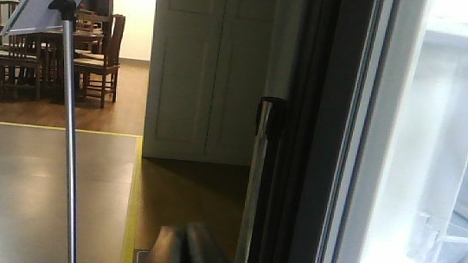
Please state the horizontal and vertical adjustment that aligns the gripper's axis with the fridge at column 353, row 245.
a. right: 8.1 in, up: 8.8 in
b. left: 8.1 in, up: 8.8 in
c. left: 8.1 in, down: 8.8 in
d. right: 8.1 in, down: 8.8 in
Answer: d
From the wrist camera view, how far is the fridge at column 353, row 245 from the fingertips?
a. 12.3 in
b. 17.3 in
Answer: b
